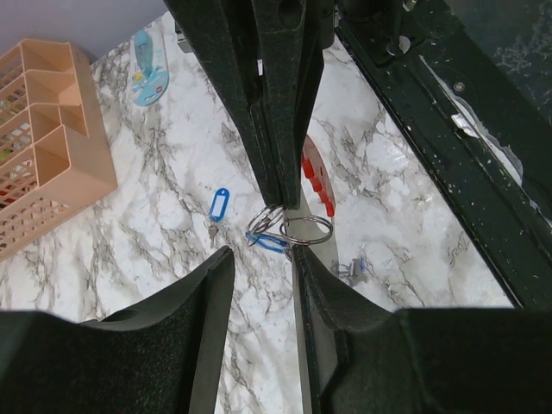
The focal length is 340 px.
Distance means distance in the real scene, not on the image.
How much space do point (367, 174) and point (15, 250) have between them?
609mm

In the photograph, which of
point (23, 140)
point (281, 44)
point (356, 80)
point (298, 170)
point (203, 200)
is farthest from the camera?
point (23, 140)

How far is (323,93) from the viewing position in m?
0.47

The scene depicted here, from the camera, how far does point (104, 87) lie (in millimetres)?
632

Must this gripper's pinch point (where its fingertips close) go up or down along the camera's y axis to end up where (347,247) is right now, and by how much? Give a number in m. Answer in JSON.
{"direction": "down", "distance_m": 0.024}

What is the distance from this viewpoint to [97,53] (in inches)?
26.80

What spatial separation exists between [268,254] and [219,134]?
0.667ft

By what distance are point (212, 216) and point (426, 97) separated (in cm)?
31.8

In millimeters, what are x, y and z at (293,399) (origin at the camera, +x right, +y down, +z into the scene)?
(16, 210, 375)

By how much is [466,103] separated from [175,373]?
1.437 feet

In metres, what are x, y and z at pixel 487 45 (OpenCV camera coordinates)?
(0.253, -0.201, 0.405)

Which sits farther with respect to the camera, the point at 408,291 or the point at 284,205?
the point at 408,291

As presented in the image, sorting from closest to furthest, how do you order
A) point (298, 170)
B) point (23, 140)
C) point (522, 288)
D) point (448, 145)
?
point (298, 170)
point (522, 288)
point (448, 145)
point (23, 140)

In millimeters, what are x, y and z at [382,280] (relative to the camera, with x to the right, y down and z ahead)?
(115, 77, 377)

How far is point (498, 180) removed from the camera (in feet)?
1.20

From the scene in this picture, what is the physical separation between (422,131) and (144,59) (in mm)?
496

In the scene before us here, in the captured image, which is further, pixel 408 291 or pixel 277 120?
pixel 408 291

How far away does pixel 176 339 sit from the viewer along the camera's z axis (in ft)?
0.21

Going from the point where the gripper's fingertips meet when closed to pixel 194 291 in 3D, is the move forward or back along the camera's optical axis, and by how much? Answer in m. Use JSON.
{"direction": "back", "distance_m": 0.058}

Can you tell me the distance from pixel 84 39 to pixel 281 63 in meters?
0.72

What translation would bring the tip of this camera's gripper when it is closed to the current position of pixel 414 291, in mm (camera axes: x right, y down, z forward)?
(153, 68, 214)

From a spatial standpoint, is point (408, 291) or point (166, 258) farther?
point (166, 258)

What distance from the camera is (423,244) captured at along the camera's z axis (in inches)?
14.68

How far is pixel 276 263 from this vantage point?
0.42 meters

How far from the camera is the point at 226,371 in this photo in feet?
1.34

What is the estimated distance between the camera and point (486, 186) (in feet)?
1.20

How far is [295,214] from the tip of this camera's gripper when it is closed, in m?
0.03
